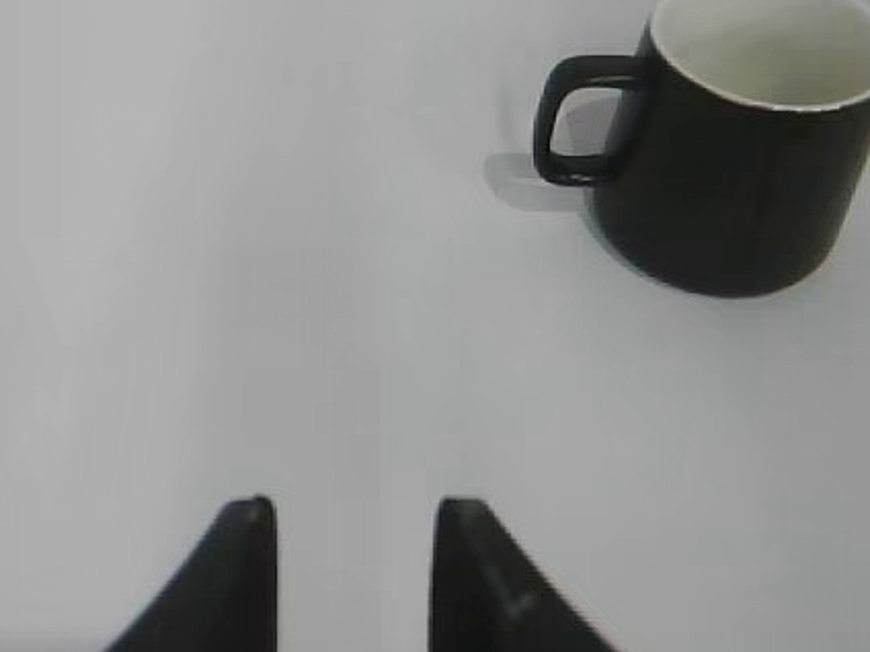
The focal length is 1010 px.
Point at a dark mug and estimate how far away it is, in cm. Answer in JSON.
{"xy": [760, 78], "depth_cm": 38.2}
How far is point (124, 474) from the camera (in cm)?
32.5
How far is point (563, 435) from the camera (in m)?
0.33
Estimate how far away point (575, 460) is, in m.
0.33
